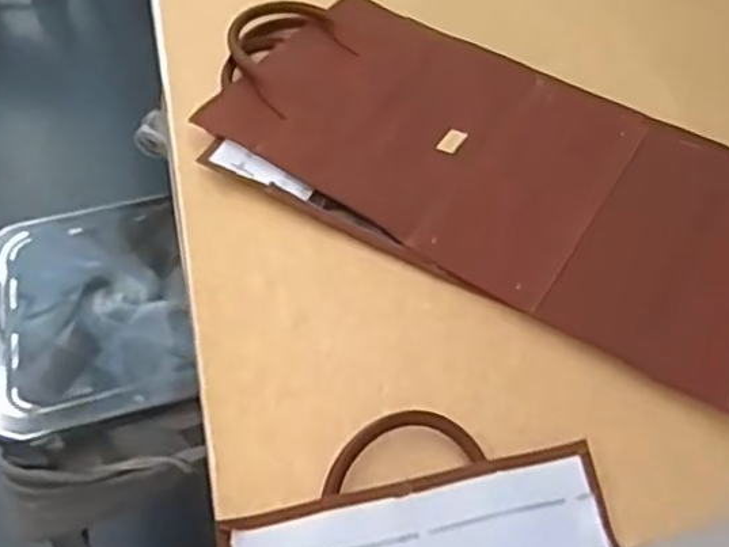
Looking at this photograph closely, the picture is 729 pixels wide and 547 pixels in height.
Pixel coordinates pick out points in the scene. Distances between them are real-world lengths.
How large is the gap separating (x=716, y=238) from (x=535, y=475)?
247 mm

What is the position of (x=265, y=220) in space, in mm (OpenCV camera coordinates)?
(-77, -42, 636)

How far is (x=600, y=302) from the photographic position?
58.8 centimetres

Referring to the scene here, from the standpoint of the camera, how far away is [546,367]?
0.57m

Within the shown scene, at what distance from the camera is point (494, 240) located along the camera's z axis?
0.63 meters

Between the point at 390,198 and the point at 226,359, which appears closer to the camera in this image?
the point at 226,359

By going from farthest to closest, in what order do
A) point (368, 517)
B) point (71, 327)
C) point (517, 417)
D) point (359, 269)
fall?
point (71, 327) > point (359, 269) > point (517, 417) > point (368, 517)

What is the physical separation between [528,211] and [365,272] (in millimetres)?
142

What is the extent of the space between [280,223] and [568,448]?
27.3 cm

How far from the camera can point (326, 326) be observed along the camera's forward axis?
588mm

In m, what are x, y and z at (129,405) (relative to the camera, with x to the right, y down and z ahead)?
(-0.239, 0.133, 0.861)

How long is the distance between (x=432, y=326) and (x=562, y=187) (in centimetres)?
16.9

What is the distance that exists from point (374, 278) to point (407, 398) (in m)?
0.10

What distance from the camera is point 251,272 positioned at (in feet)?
2.01

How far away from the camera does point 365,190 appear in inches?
25.42

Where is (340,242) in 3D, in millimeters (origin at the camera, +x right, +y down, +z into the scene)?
(-18, -25, 626)

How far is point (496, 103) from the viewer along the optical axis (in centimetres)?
70.6

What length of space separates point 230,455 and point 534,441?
0.20m

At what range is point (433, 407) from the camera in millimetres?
555

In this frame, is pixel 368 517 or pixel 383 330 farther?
pixel 383 330

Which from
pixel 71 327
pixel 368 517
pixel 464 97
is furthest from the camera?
pixel 71 327

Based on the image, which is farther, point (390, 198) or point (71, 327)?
point (71, 327)

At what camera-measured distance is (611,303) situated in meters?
0.59
